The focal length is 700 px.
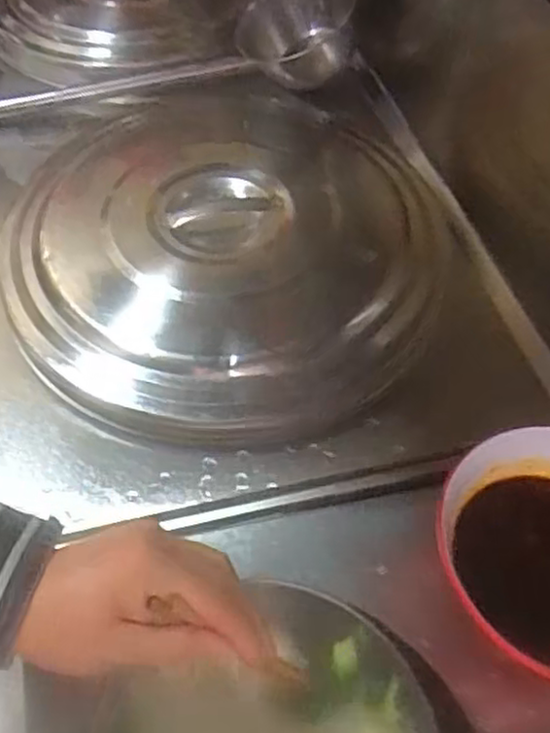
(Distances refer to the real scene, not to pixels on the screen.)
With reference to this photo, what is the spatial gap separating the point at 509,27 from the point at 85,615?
0.751 metres

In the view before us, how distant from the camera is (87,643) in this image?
13.78 inches

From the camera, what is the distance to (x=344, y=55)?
873 millimetres

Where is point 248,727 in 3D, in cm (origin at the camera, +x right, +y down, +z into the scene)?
(-1.9, 23.5, 46.9)

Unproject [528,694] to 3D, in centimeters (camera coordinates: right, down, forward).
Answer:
(20.6, 26.9, 61.6)

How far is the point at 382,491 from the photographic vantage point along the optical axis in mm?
611

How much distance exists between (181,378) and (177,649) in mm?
296

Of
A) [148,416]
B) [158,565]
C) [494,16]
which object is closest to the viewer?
[158,565]

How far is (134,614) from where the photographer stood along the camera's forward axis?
13.89 inches

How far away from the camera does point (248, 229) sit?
718mm

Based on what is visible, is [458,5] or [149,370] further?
[458,5]

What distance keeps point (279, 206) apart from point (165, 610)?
0.467 m

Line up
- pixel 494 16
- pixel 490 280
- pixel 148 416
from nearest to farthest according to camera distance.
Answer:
pixel 148 416
pixel 490 280
pixel 494 16

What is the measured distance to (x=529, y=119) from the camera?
0.833 meters

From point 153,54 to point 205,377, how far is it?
19.84 inches

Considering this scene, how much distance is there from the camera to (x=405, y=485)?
61.6 cm

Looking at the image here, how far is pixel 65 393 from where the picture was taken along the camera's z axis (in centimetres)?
65.2

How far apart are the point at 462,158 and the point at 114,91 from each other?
1.463 ft

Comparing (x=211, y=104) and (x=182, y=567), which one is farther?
(x=211, y=104)

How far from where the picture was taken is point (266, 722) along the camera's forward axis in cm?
47.0

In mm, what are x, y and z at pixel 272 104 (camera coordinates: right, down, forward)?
(-5, -317, 842)

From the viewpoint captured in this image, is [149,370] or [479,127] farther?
[479,127]

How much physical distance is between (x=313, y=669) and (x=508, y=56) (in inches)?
26.89
